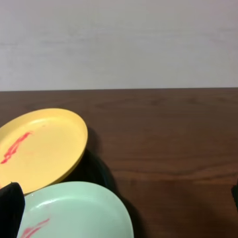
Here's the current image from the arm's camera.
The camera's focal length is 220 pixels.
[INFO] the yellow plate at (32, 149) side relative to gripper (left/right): Left.
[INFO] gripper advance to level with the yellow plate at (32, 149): 23.3 cm.
